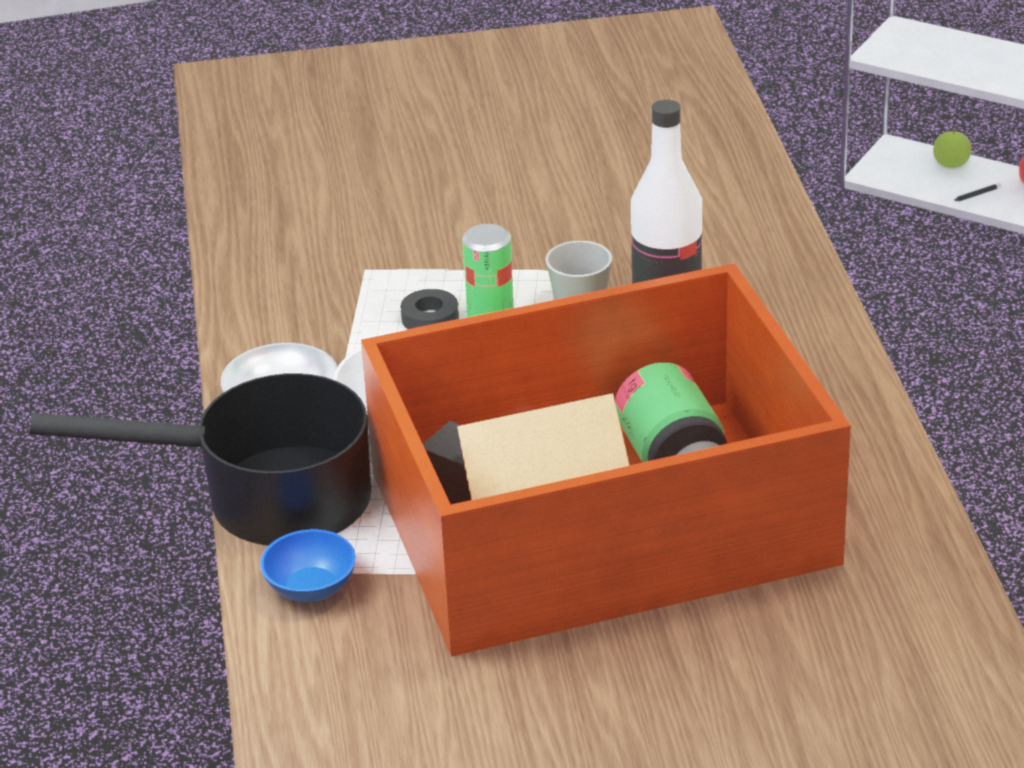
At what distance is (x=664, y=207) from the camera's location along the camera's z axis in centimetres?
254.7

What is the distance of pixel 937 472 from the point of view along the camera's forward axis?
8.143 ft

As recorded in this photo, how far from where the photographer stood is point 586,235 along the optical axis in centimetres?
288.0

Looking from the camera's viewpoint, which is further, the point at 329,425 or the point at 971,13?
the point at 971,13

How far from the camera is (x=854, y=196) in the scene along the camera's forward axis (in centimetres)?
442.2

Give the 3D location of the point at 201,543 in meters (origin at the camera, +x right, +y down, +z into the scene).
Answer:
(-0.472, 0.243, 3.680)

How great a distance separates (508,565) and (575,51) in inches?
46.99

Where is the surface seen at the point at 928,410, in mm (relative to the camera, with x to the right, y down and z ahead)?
(668, 43, 3881)

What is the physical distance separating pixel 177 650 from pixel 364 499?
3.635ft

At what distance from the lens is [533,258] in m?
2.843

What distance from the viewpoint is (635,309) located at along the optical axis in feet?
8.151

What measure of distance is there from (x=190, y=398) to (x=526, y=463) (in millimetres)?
1769

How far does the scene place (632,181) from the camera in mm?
2977

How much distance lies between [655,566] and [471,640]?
0.188 metres

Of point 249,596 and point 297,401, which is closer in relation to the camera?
point 249,596

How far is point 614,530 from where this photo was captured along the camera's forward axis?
225.5 centimetres

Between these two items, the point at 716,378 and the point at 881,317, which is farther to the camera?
the point at 881,317

